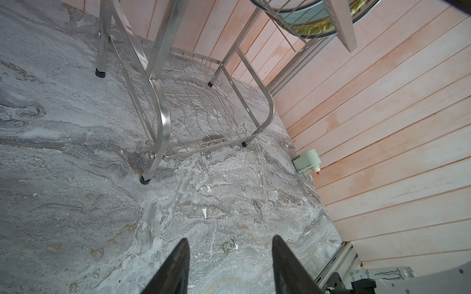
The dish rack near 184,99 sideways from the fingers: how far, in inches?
From here, 4.9 in to the left.
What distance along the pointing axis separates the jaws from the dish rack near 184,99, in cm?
Approximately 40.8 cm.
